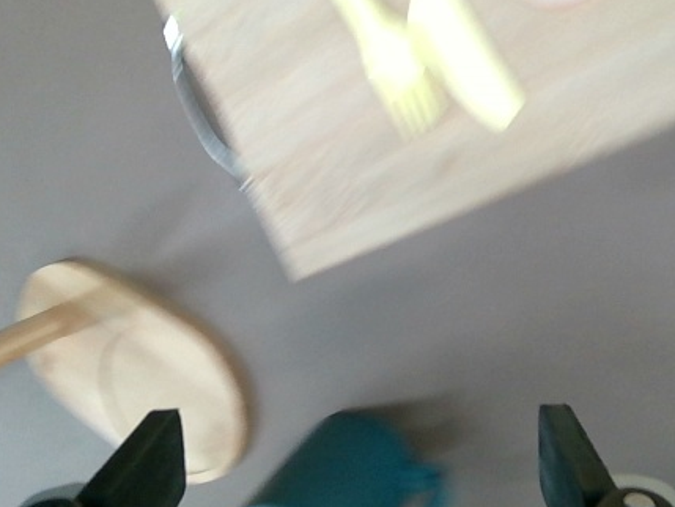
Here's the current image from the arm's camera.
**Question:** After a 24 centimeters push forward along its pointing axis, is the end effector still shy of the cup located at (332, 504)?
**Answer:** Nope.

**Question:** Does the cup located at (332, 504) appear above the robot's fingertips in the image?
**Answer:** Nope.

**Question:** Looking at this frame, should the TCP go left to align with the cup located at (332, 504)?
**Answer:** Yep.

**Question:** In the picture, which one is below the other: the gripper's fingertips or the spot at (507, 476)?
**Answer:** The spot at (507, 476).

